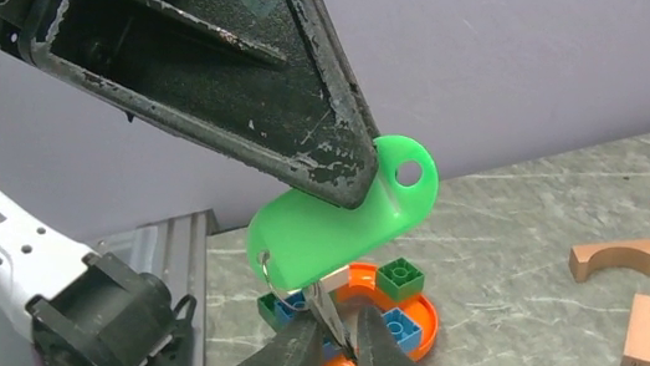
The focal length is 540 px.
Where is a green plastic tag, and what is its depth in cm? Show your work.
Position in the image: (311, 237)
Edges: (252, 268), (431, 161)
Size in pixels = sqrt((431 - 252)**2 + (268 - 161)**2) = 209 px
Actual size ~ 4.8 cm
Distance = focal length * actual size / size in pixels = 540 * 4.8 / 209 = 12.4 cm
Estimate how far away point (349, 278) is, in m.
0.512
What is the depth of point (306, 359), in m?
0.107
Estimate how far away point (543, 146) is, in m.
0.738
